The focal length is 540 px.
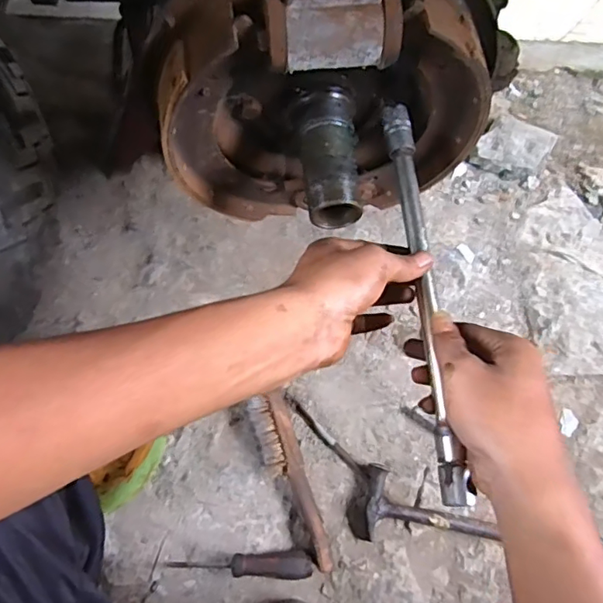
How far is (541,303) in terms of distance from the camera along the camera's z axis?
80.1 cm

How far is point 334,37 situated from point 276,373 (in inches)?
8.17

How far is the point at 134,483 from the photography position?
0.650 meters

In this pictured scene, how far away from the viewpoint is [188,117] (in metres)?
0.396

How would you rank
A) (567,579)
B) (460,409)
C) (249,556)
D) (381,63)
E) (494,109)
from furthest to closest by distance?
(494,109) → (249,556) → (381,63) → (460,409) → (567,579)

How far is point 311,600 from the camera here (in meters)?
0.644

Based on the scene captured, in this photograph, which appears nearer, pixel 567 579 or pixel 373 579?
pixel 567 579

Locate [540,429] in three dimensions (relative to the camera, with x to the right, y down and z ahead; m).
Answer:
(0.130, 0.070, 0.293)

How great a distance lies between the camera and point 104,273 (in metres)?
0.795

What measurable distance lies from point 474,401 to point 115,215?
0.664 meters

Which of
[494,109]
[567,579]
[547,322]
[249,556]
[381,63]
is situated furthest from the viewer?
[494,109]

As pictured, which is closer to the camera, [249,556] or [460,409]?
[460,409]

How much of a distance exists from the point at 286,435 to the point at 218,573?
7.08 inches

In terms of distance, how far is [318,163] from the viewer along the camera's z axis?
0.405 metres

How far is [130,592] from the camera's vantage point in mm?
635

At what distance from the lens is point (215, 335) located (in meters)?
0.296

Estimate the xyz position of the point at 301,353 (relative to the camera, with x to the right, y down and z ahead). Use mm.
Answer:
(0, 31, 321)

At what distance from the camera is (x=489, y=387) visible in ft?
1.012

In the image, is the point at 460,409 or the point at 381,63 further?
the point at 381,63

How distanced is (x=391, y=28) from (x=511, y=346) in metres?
0.208

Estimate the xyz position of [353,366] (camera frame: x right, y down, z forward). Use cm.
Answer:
(7.5, 9.4, 77.9)

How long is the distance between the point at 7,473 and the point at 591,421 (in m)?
0.751

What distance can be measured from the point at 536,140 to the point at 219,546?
29.71 inches
